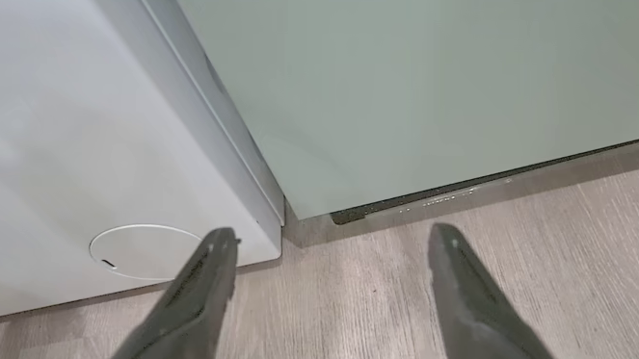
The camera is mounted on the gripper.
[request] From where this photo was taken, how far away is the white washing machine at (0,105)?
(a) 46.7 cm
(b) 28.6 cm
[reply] b
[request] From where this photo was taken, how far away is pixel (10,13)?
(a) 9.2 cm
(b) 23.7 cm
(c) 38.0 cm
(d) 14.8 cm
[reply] b
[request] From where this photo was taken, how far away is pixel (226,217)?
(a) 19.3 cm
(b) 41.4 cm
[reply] b
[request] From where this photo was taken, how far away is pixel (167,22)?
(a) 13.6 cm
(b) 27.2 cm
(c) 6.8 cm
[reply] b
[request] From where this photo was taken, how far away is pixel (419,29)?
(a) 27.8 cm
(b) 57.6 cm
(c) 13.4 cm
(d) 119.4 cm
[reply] a
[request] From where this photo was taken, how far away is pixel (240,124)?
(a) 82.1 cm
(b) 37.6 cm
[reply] b
